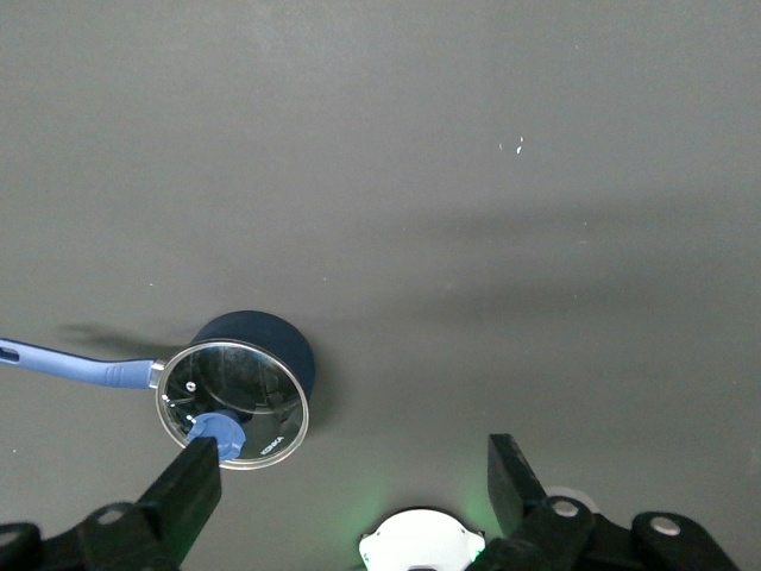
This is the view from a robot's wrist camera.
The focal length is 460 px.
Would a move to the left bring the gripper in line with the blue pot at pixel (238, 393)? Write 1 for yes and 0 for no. 1
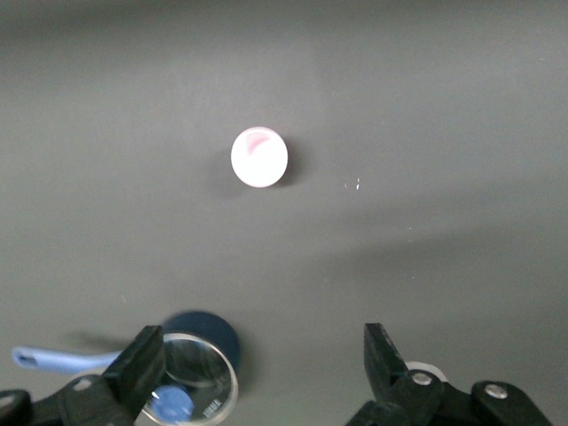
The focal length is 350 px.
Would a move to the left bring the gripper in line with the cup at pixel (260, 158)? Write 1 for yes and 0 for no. 1
